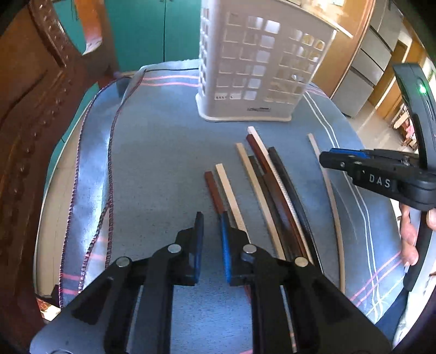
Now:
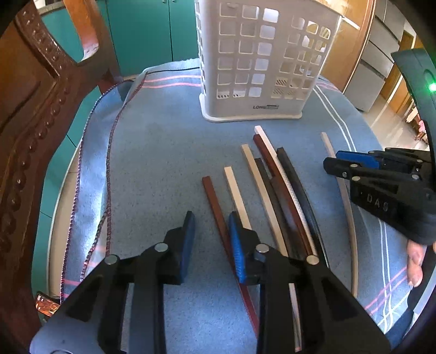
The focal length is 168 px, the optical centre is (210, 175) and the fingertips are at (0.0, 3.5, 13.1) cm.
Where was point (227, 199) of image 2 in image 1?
[222, 196]
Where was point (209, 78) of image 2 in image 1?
[210, 80]
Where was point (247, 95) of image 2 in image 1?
[243, 98]
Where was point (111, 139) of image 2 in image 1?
[112, 132]
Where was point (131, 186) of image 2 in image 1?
[132, 179]
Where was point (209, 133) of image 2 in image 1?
[205, 132]
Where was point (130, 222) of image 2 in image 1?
[132, 213]
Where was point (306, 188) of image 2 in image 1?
[296, 184]
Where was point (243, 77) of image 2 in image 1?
[241, 81]
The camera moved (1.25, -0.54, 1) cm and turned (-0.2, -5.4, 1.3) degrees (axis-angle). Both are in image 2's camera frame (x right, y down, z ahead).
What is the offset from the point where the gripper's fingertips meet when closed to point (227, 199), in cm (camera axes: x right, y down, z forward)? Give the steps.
In image 1: (222, 196)
Lens distortion: too large to triangulate
Depth by eye ≈ 13.6 cm
Right of the camera = (x - centre x) · depth / focal length = (227 - 210) · 13.6 / 168 = 1.4 cm
Down from the camera = (y - centre y) · depth / focal length = (199 - 175) · 13.6 / 168 = 1.9 cm
Offset = (right, down, depth) - fingertips = (1.4, 1.9, 13.6) - (0.0, 3.5, 13.1) = (1.4, -1.6, 0.5) cm
Between the fingers? maybe
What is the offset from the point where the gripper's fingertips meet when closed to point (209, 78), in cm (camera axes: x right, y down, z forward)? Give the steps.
In image 1: (210, 80)
Lens distortion: significant, but it mostly cancels in the depth
Without the rotation = (210, 80) rotated by (0.2, 5.4, -1.3) degrees = (224, 79)
Parallax in x = 224 - 209 = 15 px
Pixels from centre = 224 - 210 = 14 px
Depth = (focal length · move right - pixels from centre · move ahead) / parallax = (168 · 1.25 - 14 · 1) / 15 = (210 - 14) / 15 = 196 / 15 = 13.1 cm
Right of the camera ≈ -0.1 cm
Down from the camera ≈ -8.6 cm
Offset = (right, down, depth) - fingertips = (-0.1, -8.6, 13.1) - (0.0, 3.5, 13.1) = (-0.1, -12.1, 0.0) cm
Between the fingers? no
